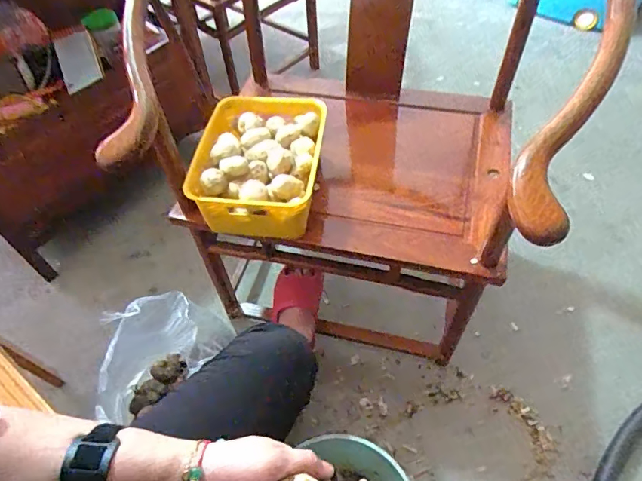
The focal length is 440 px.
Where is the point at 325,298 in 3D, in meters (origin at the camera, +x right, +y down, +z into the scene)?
(0.010, 0.146, 1.092)

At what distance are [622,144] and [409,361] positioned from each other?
0.945 meters

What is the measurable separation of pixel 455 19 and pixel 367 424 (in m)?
1.570

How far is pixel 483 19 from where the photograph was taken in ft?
5.922

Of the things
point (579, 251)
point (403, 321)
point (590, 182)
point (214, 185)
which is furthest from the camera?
point (590, 182)

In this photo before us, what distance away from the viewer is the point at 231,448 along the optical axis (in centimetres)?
35.7

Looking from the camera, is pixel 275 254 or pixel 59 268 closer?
pixel 275 254

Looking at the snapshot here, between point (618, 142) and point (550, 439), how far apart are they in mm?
921

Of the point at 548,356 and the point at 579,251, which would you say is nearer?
the point at 548,356

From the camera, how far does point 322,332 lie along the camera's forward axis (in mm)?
1011

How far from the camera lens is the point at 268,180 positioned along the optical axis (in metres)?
0.715

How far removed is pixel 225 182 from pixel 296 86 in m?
0.385

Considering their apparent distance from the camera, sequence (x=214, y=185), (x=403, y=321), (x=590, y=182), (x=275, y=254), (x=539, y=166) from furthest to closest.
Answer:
(x=590, y=182) > (x=403, y=321) > (x=275, y=254) > (x=214, y=185) > (x=539, y=166)

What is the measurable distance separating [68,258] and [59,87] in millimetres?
477

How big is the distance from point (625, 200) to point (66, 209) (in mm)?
1520

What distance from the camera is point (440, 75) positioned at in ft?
5.414

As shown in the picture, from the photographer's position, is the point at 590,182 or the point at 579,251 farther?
the point at 590,182

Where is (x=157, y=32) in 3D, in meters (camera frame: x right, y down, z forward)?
(-0.419, -0.531, 1.144)

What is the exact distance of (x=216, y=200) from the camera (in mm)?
665

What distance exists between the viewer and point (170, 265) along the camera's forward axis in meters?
1.286

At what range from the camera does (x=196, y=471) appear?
1.103 feet

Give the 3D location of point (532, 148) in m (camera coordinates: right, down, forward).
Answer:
(0.237, -0.102, 0.509)

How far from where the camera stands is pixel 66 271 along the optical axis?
1241 millimetres
